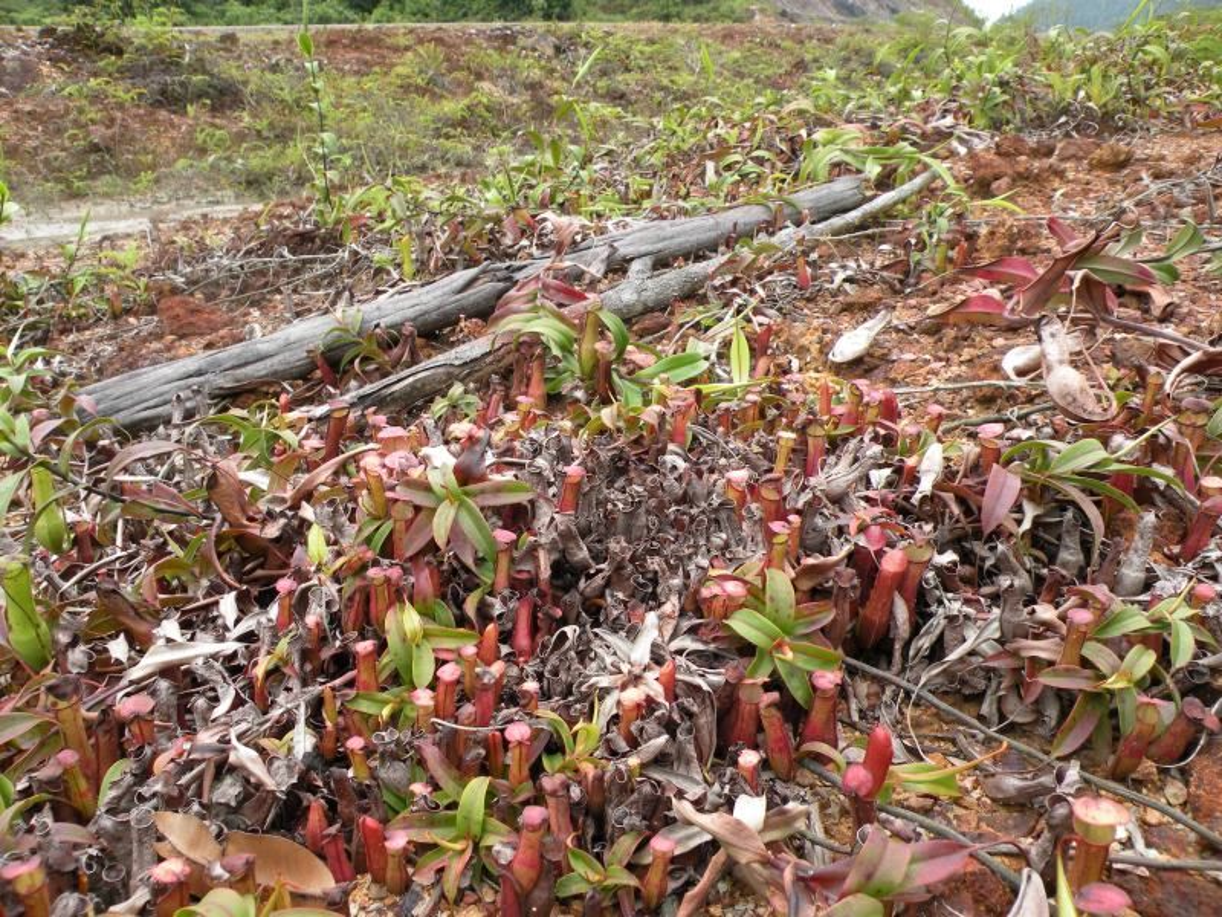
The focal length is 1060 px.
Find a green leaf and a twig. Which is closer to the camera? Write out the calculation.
Green leaf: at (48, 512), depth ≈ 129.2 cm
Twig: at (931, 829), depth ≈ 98.8 cm
Compare the depths: 98.8 < 129.2
Closer to the camera: twig
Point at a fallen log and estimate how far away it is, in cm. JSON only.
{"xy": [439, 304], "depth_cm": 199.2}
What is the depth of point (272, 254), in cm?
262.6
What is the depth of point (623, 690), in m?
1.06
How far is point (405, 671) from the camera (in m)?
1.12
